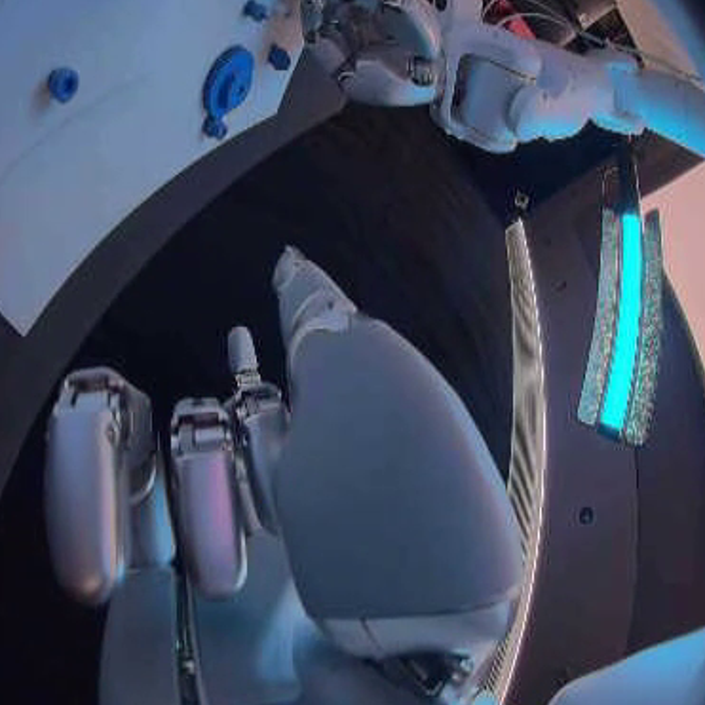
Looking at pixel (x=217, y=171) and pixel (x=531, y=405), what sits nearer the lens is pixel (x=217, y=171).
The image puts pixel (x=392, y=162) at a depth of 4.5 ft.
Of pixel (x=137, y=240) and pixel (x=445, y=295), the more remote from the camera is pixel (x=445, y=295).
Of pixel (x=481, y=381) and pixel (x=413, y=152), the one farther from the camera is pixel (x=413, y=152).
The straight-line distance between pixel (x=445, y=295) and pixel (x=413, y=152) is 3.1 ft.
